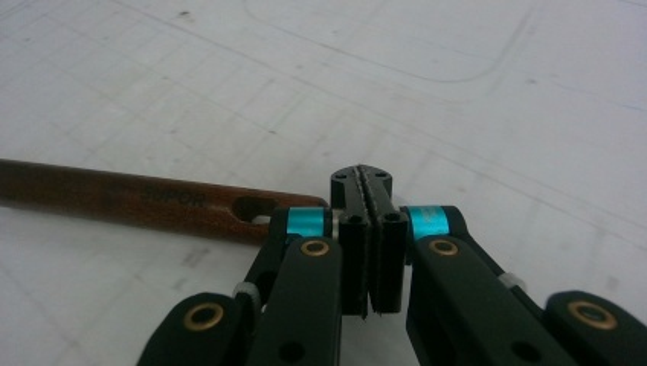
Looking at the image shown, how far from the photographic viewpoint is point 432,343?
0.065m

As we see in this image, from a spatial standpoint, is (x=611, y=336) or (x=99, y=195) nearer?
(x=611, y=336)

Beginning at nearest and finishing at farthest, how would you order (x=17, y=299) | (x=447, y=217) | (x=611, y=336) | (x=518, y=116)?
1. (x=611, y=336)
2. (x=447, y=217)
3. (x=17, y=299)
4. (x=518, y=116)

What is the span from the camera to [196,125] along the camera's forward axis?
0.461ft

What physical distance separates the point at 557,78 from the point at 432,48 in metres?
0.054

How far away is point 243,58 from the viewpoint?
161 millimetres

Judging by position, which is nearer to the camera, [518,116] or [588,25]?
[518,116]

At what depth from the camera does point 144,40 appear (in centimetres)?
17.6

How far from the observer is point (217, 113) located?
0.143 m

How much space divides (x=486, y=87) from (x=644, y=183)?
0.208 ft

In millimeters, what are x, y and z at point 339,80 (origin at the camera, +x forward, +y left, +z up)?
(148, -7, 46)

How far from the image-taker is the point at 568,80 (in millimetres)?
138

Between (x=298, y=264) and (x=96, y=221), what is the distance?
0.097 meters

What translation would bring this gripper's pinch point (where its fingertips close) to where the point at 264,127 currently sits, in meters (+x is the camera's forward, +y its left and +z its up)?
(0.025, 0.033, 0.029)

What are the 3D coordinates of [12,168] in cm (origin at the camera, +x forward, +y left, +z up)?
(10.6, 10.0, 0.5)

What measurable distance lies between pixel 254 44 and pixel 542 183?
0.141 m

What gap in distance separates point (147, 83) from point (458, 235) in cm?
15.3

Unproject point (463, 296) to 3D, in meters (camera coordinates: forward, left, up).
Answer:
(0.053, -0.023, -0.018)

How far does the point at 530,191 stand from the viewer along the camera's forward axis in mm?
113

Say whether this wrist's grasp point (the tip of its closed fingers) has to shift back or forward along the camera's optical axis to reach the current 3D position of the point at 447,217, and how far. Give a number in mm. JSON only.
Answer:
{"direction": "back", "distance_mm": 34}

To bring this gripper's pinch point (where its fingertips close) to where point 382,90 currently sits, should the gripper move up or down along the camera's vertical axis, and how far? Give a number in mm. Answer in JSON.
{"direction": "up", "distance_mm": 46}

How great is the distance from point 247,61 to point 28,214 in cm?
10.9

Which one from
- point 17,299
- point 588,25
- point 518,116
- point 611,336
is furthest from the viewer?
point 588,25

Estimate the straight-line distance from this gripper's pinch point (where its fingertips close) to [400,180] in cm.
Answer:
2.1

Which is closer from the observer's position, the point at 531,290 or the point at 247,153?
the point at 531,290

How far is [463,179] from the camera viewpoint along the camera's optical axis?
11.7cm

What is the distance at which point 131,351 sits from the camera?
0.315 feet
